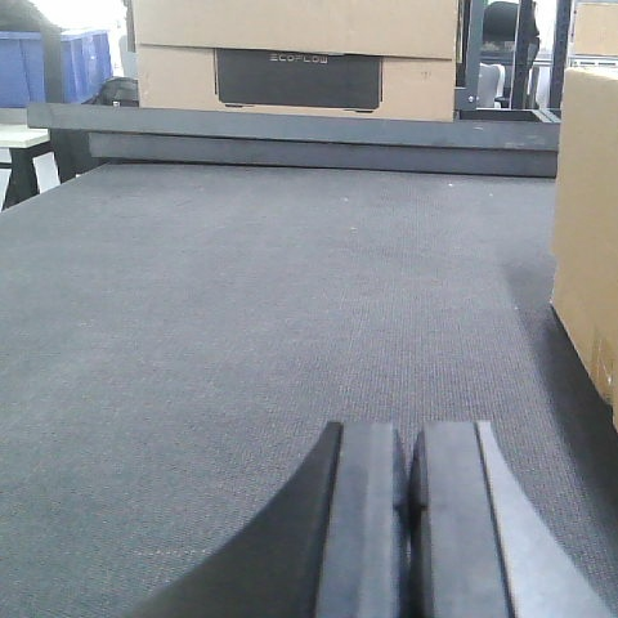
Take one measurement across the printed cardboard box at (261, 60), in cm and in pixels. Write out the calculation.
True size: about 50.5 cm
Edge pixels: (139, 60), (455, 60)
Size in pixels = 455 - 139 = 316 px
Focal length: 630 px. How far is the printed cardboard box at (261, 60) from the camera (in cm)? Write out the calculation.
Depth = focal length * true size / size in pixels = 630 * 50.5 / 316 = 100.7 cm
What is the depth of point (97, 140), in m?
1.015
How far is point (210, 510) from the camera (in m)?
0.304
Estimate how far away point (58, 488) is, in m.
0.316
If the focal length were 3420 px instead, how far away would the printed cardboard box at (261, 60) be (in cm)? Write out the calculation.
Depth = focal length * true size / size in pixels = 3420 * 50.5 / 316 = 546.6 cm
